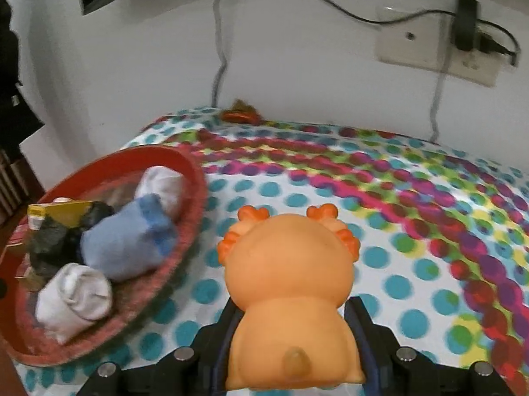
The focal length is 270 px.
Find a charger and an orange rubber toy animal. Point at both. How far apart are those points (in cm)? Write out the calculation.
Charger: pixel (465, 33), depth ≈ 19.5 cm
Orange rubber toy animal: pixel (292, 291), depth ≈ 8.8 cm
Difference in the image plane ≈ 31.0 cm
Depth difference = 19.5 - 8.8 = 10.7 cm
Total distance = √(difference in the image plane² + depth difference²) = √(31.0² + 10.7²) = 32.8 cm
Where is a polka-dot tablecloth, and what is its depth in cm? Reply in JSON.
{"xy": [431, 278], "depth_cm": 20.3}
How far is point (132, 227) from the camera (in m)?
0.207
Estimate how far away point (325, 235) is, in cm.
10.1
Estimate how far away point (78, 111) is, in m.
0.608
